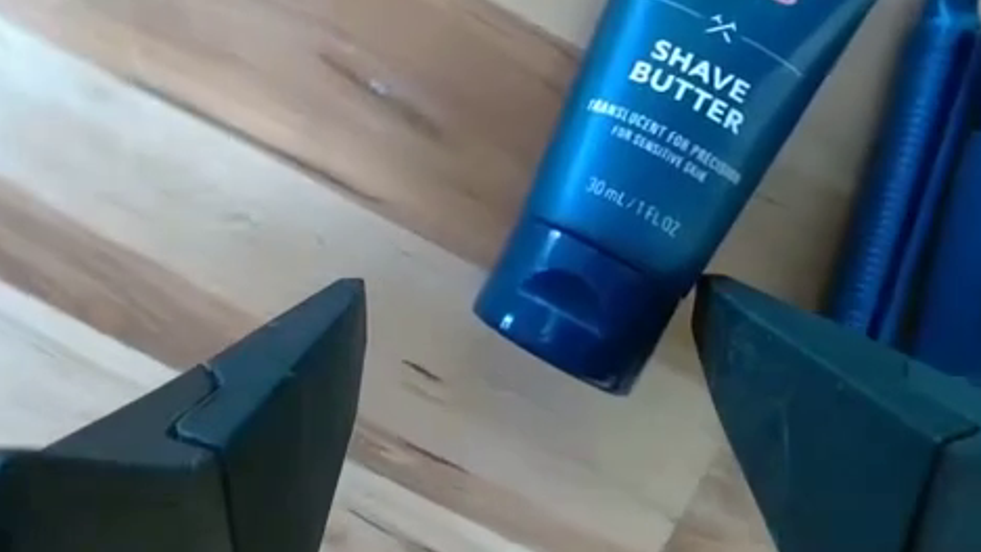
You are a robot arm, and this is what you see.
<question>fingertips to the blue shave butter tube @ (703, 72) under 7 cm? (Y/N)</question>
<answer>Y.</answer>
<question>Tell me the along-axis distance from the gripper's tips to the blue razor @ (936, 122). I need it in centimetres. Tell me briefly.</question>
<answer>Around 1.3 cm to go.</answer>
<question>Find the left/right offset of the blue razor @ (936, 122) relative to the tips of the gripper. I need it in centimetres. Tell me briefly.</question>
<answer>Looks like 6.6 cm to the right.</answer>
<question>Need the vertical delta between the gripper's pointing axis and the blue razor @ (936, 122) in gripper coordinates. I need it in centimetres. Tell me briefly.</question>
<answer>Shift 2.6 cm up to line up.</answer>
